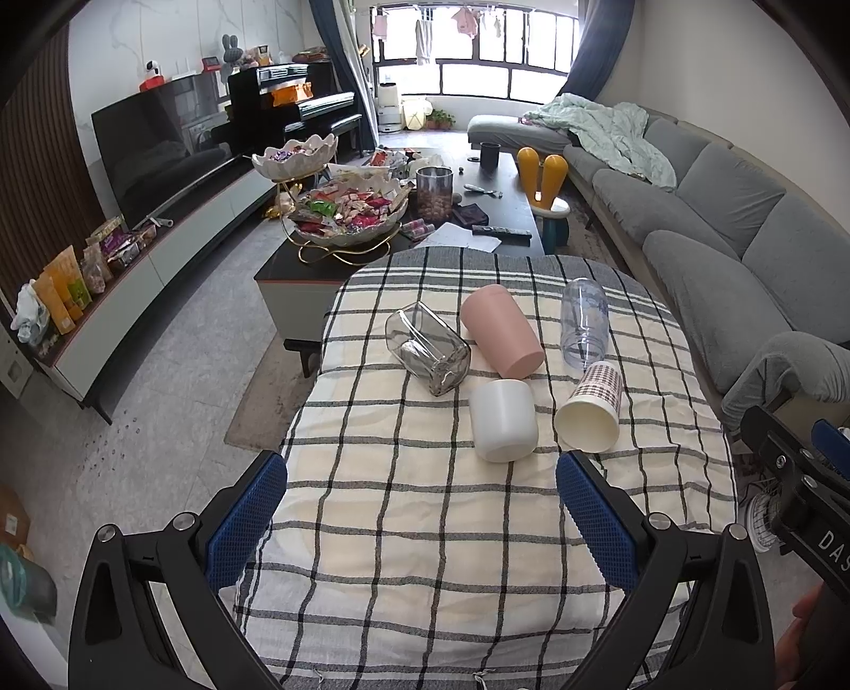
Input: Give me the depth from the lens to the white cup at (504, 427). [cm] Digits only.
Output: 29.4
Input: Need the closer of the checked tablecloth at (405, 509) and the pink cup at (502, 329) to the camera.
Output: checked tablecloth
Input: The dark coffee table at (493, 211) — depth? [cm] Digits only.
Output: 89.1
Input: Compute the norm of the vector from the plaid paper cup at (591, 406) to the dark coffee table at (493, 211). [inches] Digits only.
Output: 30.7
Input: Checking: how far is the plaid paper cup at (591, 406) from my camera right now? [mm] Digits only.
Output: 290
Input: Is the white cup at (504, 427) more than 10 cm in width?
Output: No.
